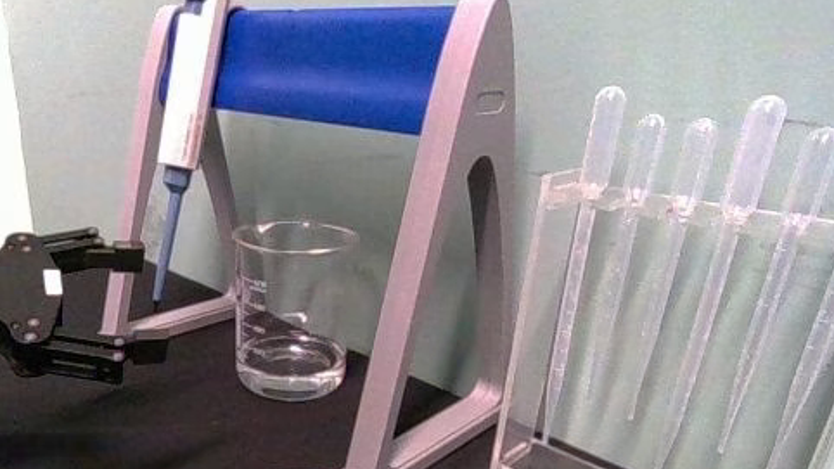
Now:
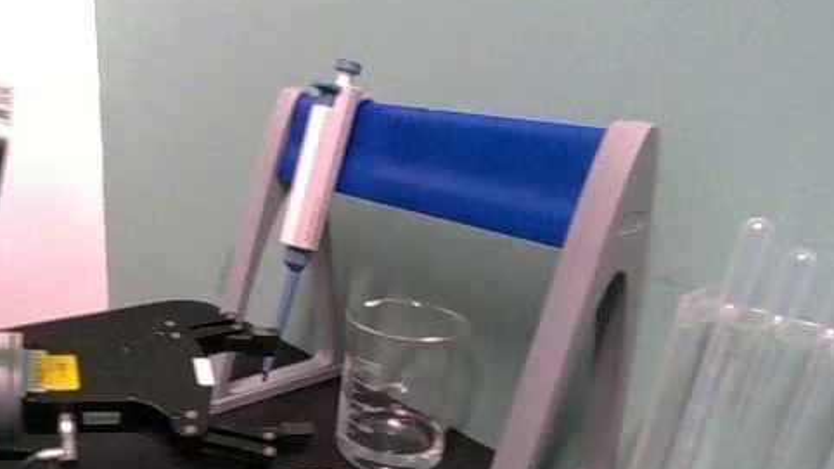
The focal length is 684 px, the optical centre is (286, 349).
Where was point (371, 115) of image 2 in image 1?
[242, 22]
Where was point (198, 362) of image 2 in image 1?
[47, 274]
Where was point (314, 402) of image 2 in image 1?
[219, 336]
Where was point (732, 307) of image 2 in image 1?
[595, 185]
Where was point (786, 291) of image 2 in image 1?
[641, 161]
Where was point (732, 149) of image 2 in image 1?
[596, 29]
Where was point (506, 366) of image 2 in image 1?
hidden
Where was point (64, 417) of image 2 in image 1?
out of view
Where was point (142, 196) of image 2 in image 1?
[55, 149]
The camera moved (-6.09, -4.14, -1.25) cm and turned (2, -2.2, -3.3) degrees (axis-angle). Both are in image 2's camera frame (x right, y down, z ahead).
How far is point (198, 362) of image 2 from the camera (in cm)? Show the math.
In image 1: (47, 274)
Lens distortion: small
Without the rotation = (47, 274) rotated by (-2, 2.2, 3.3) degrees = (81, 286)
Disparity in x = 81 - 198 = -117 px
Pixels from centre = 81 - 286 = -205 px
Depth = (focal length × move right - pixels from centre × move ahead) / disparity = (684 × (-6.09) - (-205) × (-1.25)) / (-117) = (-4165.56 - 256.25) / (-117) = -4421.81 / (-117) = 37.8 cm
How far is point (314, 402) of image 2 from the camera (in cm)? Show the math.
In image 1: (219, 336)
Lens distortion: small
Without the rotation = (219, 336) rotated by (-2, 2.2, 3.3) degrees = (246, 357)
Disparity in x = 246 - 314 = -68 px
Pixels from centre = 246 - 286 = -40 px
Depth = (focal length × move right - pixels from centre × move ahead) / disparity = (684 × (-6.09) - (-40) × (-1.25)) / (-68) = (-4165.56 - 50) / (-68) = -4215.56 / (-68) = 62.0 cm
